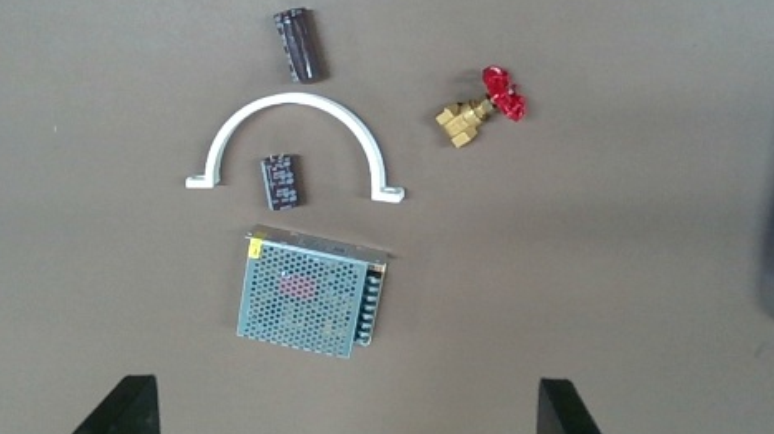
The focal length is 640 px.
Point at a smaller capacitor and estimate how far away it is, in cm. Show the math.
Pixel: (280, 178)
Edge pixels: (276, 154), (284, 210)
Span in pixels = sqrt((284 - 276)^2 + (210 - 154)^2) = 57 px
True span: about 5.1 cm
Depth = focal length * true span / span in pixels = 640 * 5.1 / 57 = 57.3 cm
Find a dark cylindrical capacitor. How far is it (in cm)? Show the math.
Pixel: (299, 45)
Edge pixels: (290, 9), (308, 81)
Span in pixels = sqrt((308 - 290)^2 + (81 - 9)^2) = 74 px
True span: about 6.3 cm
Depth = focal length * true span / span in pixels = 640 * 6.3 / 74 = 54.5 cm
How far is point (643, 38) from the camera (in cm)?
55.6
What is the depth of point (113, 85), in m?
0.60
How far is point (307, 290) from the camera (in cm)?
59.1
